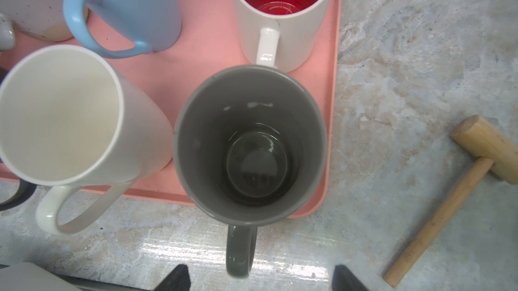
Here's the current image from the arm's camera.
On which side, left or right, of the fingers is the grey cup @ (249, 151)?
left
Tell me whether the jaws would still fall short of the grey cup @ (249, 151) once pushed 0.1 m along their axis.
yes
